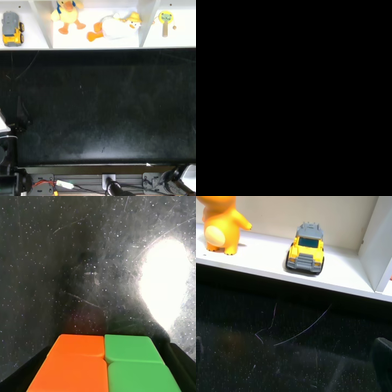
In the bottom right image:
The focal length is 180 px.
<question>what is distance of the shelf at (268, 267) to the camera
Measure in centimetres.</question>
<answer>31.3 centimetres</answer>
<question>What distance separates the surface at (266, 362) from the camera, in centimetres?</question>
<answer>26.1 centimetres</answer>
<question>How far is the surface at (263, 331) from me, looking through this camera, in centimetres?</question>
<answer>31.1 centimetres</answer>
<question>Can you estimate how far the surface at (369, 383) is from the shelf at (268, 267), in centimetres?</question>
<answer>24.0 centimetres</answer>
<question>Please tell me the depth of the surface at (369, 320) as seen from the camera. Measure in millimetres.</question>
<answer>391 millimetres</answer>
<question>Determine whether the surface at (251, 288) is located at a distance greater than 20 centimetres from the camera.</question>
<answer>Yes</answer>
